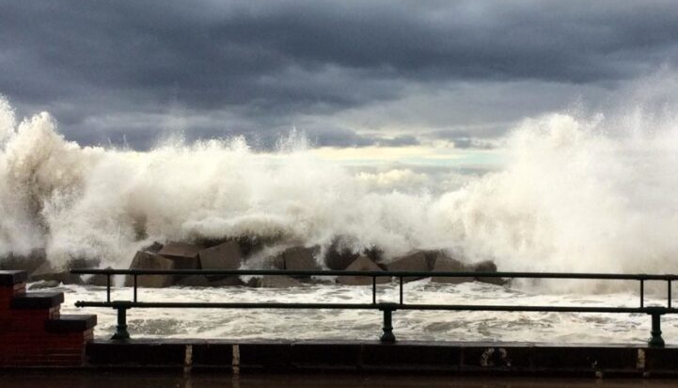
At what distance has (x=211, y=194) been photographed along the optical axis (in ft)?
99.9

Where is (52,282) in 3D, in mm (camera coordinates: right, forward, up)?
(-7785, 22627, -2388)

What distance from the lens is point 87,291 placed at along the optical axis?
20848 millimetres

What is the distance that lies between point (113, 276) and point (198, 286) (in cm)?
272

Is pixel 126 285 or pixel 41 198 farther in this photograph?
pixel 41 198

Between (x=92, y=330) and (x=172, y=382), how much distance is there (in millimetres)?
1357

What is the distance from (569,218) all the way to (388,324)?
20679 millimetres

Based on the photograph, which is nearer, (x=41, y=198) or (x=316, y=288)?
(x=316, y=288)

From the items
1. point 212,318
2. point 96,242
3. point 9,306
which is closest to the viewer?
point 9,306

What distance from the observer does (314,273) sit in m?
8.44

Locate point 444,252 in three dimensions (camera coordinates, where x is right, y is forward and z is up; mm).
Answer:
(3335, 26695, -1863)

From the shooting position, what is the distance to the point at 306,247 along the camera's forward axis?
26.8 meters

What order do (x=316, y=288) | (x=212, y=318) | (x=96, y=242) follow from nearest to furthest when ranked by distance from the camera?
(x=212, y=318), (x=316, y=288), (x=96, y=242)

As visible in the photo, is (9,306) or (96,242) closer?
(9,306)

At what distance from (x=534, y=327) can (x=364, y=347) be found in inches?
301

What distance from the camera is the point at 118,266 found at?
25.6 metres

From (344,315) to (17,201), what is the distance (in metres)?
17.9

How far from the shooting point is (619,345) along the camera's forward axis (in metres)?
8.57

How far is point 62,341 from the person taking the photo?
27.8 ft

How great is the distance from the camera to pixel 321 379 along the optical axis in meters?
8.29

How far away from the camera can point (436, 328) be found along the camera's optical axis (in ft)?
48.2

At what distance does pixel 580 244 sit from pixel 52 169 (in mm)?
18880

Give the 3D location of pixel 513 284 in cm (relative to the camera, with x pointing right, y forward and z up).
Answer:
(483, 2334, -251)
